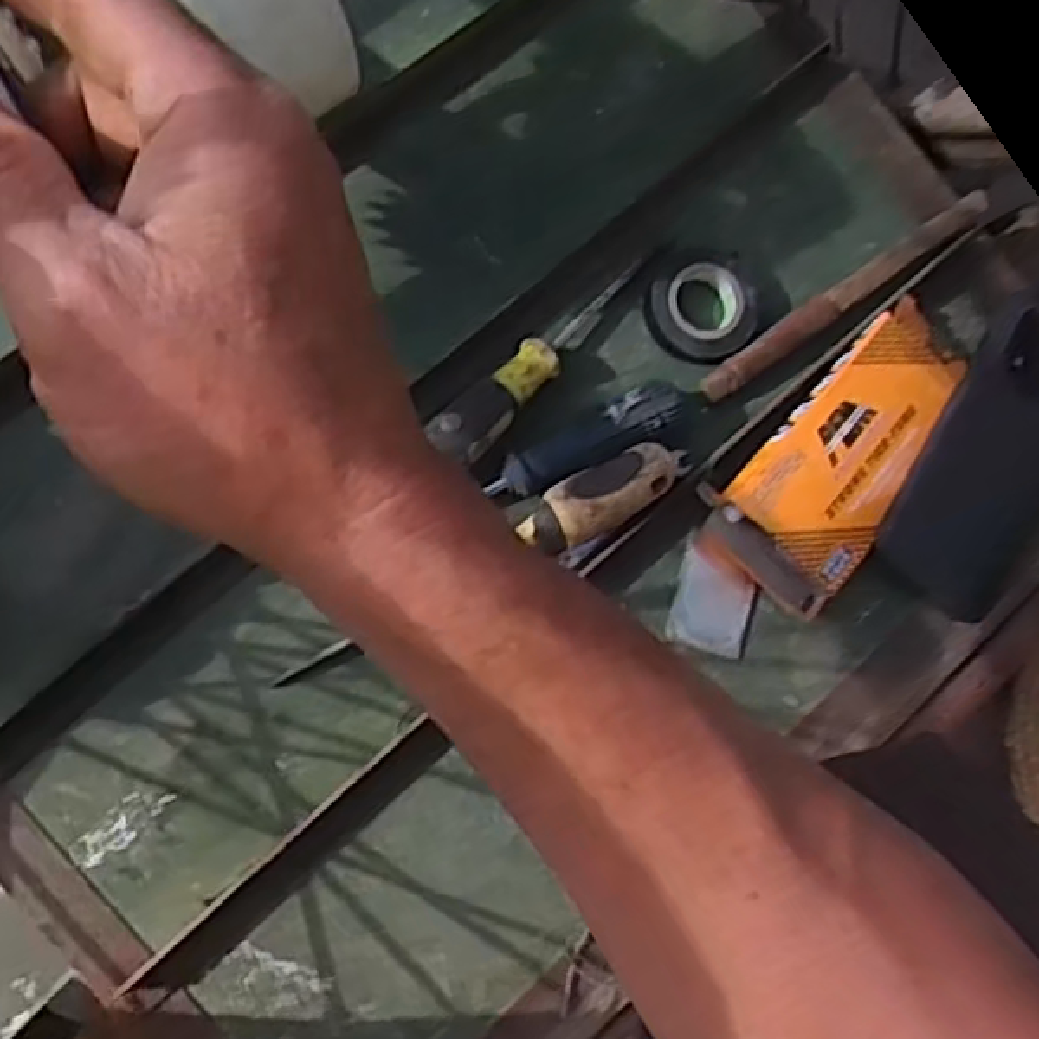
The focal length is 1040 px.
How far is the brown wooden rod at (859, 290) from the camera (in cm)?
53.3
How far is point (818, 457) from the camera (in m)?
0.502
